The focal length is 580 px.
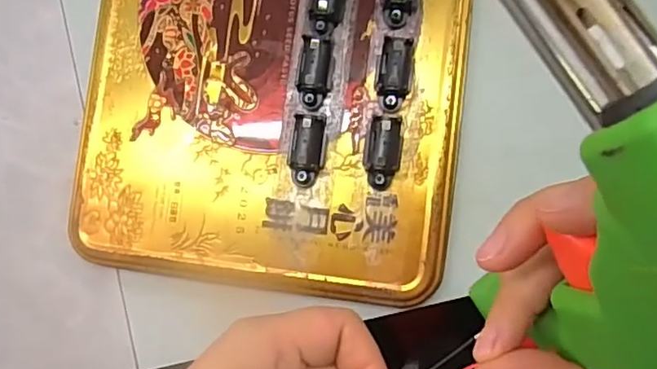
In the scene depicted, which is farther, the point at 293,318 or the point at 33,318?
the point at 33,318

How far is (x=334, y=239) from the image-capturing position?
286mm

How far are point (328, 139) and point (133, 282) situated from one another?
13.3cm

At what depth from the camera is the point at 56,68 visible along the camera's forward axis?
12.83 inches

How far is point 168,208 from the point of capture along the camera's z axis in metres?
0.296

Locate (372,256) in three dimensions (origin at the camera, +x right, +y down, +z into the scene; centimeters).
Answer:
(2.1, 3.5, 28.4)

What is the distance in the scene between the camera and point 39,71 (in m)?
0.327

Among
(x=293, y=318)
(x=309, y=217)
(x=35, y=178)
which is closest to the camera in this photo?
(x=293, y=318)

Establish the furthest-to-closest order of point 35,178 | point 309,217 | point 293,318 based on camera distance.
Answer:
point 35,178 > point 309,217 > point 293,318

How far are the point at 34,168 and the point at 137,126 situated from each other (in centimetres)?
7.2

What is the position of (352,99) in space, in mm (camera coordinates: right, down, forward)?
(12, -42, 292)

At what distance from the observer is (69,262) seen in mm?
314

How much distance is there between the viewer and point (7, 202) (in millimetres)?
320

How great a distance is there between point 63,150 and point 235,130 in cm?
10.4

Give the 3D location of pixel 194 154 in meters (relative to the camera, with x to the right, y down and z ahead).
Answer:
(-0.069, -0.016, 0.298)

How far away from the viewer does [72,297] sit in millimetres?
311

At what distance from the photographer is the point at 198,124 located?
299 mm

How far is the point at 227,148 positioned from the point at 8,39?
15.2 cm

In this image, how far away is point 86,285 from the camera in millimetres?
311

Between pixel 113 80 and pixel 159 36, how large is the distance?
0.034 metres

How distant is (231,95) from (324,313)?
0.456ft

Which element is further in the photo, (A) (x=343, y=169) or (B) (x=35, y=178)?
(B) (x=35, y=178)

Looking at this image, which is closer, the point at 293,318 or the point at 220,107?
the point at 293,318
